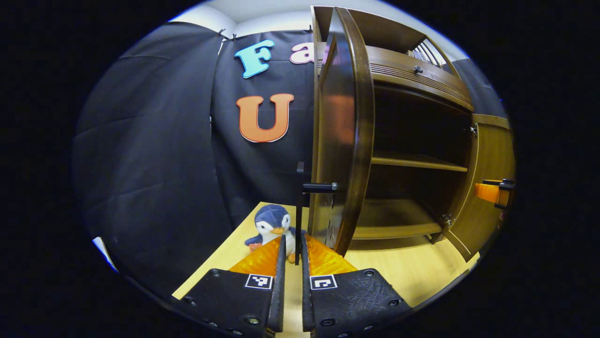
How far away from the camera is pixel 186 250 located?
0.494 metres

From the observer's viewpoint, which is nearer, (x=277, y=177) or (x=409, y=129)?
(x=409, y=129)

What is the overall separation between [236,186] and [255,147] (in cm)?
29.0

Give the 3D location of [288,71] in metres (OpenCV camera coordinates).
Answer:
(-0.051, -0.567, 0.597)

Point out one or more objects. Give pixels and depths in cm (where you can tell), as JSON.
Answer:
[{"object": "plush penguin", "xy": [274, 223], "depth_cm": 34.6}, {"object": "light wooden floor", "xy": [412, 267]}]

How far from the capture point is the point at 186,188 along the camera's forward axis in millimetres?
525

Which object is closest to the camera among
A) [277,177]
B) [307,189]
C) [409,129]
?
[307,189]

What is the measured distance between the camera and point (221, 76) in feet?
1.829

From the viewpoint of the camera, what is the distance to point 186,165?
51.6 centimetres

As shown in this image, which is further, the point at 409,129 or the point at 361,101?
the point at 409,129

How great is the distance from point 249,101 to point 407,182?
88.4 cm

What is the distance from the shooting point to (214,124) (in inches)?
24.93

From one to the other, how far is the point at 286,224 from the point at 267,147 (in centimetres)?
45.8

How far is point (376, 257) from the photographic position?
39.5cm

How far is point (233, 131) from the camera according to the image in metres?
0.656

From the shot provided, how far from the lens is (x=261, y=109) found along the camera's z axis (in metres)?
0.650

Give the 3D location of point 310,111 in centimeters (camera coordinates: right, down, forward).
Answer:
(5.0, -31.3, 63.7)

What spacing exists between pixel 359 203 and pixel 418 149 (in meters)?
0.635
